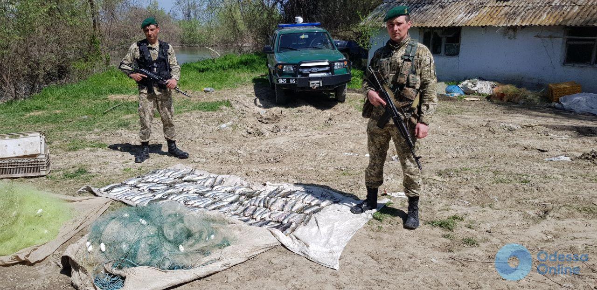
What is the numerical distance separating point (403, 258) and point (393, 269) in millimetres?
224

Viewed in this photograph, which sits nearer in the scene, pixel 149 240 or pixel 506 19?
pixel 149 240

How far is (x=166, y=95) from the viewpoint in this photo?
22.1 feet

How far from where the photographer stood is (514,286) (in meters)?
3.29

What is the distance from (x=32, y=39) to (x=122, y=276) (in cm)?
1334

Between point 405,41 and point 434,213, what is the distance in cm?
210

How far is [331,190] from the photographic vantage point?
216 inches

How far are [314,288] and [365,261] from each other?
65cm

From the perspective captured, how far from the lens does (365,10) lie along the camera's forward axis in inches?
870

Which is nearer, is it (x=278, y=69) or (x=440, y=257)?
(x=440, y=257)

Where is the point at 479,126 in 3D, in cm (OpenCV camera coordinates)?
(401, -42, 880)

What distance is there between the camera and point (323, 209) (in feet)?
15.7

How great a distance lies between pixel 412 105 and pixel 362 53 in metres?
14.4

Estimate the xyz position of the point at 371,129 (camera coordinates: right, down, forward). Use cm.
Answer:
(80, -17, 437)

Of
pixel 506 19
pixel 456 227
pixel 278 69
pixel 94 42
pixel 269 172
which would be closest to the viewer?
pixel 456 227

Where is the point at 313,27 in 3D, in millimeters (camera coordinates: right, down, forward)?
(460, -3575, 12055)

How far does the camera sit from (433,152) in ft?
23.9

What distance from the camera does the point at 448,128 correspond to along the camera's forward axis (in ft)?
28.8

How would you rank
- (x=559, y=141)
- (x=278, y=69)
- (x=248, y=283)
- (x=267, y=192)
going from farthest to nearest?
1. (x=278, y=69)
2. (x=559, y=141)
3. (x=267, y=192)
4. (x=248, y=283)

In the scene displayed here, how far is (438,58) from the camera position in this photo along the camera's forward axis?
53.5 ft

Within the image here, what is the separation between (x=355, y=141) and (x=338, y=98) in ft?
11.0

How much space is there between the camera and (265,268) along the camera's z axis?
12.0ft
